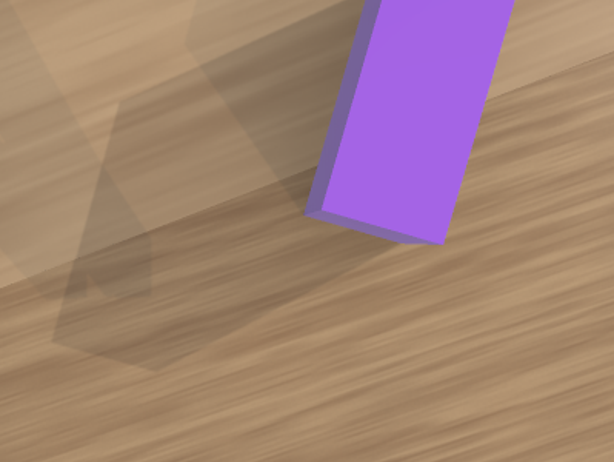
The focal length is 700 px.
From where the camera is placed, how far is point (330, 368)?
184 mm

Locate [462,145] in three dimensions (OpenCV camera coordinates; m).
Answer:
(0.032, -0.018, 0.152)

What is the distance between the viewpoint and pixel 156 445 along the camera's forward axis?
179mm

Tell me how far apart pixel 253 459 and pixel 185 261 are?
5.5 centimetres

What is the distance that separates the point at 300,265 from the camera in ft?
0.603

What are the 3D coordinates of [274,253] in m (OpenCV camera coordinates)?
(-0.009, 0.006, 0.183)

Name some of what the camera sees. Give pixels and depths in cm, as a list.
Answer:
- block (414,90): 15.1 cm

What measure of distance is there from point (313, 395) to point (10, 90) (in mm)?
112

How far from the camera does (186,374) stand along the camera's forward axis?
0.180m

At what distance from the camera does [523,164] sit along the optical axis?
0.191m

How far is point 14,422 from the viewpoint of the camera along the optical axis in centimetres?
17.5

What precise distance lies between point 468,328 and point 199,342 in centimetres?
7.1

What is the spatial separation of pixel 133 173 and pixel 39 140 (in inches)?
1.01

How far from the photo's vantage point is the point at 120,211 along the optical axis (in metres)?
0.178

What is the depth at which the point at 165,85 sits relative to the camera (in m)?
0.180
